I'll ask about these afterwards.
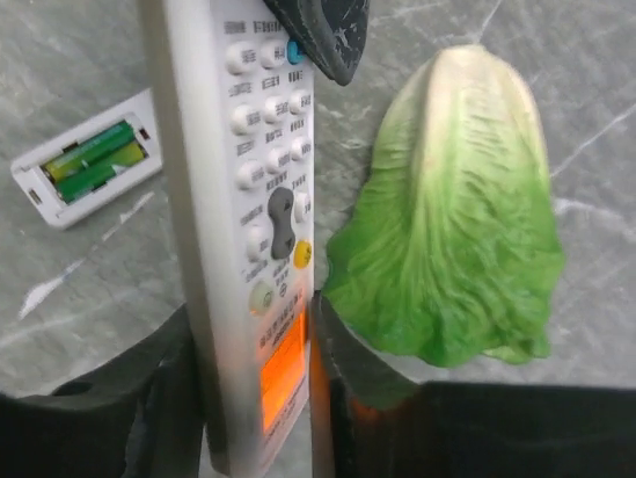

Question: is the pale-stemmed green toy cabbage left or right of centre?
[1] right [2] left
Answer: 1

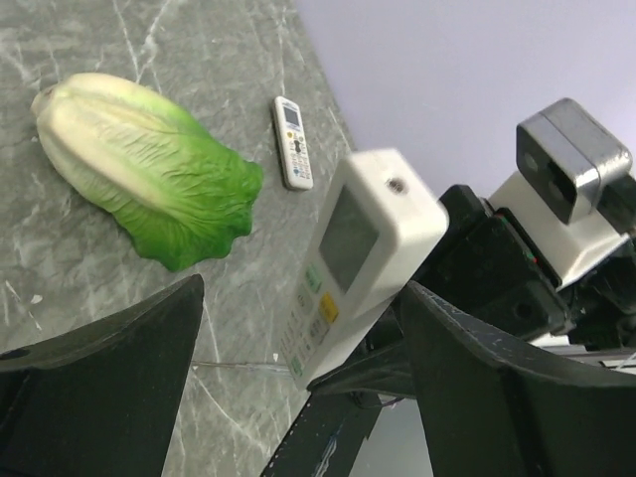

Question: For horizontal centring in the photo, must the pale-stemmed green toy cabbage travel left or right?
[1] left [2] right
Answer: 2

